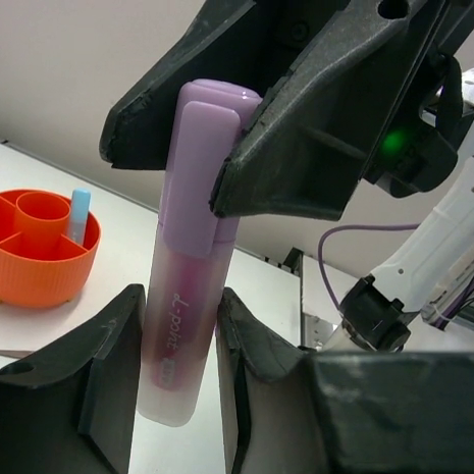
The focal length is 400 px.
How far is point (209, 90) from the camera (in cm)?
9.4
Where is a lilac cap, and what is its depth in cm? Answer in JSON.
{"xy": [215, 109], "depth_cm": 9.3}
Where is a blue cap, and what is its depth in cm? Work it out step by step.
Pixel: (82, 196)
Edge pixels: (79, 221), (81, 189)
Apparent size = sqrt((81 - 79)^2 + (221 - 189)^2) = 32 px
Actual size: about 4.3 cm
Distance = focal length * actual size / apparent size = 400 * 4.3 / 32 = 53.8 cm
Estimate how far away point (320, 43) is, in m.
0.100
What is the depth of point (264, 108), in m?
0.090
